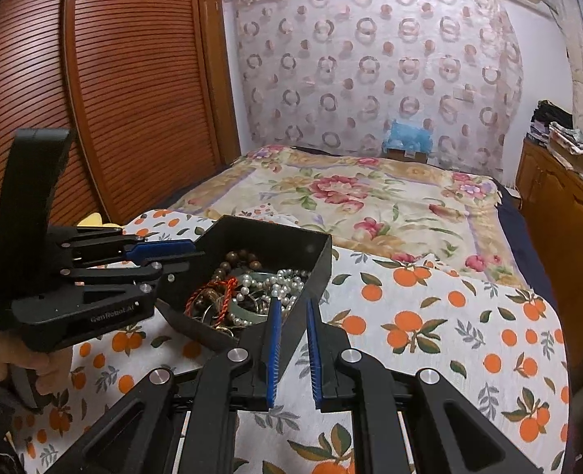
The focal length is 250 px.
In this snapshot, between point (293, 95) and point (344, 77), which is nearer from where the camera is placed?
point (344, 77)

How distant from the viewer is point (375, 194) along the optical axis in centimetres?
100.4

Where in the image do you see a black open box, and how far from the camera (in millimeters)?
(320, 263), 213 millimeters

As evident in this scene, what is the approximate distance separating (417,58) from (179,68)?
1.57 m

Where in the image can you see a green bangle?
(250, 316)

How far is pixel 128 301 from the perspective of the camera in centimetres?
10.5

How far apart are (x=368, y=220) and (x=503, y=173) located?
1.58 meters

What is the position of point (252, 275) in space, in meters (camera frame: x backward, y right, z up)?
(-0.249, -0.039, -0.038)

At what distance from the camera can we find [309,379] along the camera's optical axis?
18.0 centimetres

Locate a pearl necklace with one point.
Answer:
(279,281)

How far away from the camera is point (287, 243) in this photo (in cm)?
25.8

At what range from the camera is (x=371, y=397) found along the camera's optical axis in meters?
0.06

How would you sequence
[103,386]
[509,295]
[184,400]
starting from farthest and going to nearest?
[509,295] → [103,386] → [184,400]

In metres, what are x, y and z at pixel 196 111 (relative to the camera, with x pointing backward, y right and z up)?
(-1.109, -0.483, 0.636)

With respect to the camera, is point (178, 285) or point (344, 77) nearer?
point (178, 285)

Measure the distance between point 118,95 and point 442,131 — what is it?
201.7 centimetres

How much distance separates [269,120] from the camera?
2098 mm

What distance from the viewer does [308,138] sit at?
2068 millimetres

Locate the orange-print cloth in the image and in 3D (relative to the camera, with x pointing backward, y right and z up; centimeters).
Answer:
[439, 337], at (-19.0, 13.5, -9.1)

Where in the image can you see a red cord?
[217, 296]

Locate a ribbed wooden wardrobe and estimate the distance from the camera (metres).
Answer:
(131, 90), 0.733 metres

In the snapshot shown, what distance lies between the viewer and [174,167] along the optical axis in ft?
3.52

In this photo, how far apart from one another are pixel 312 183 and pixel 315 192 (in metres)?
0.10
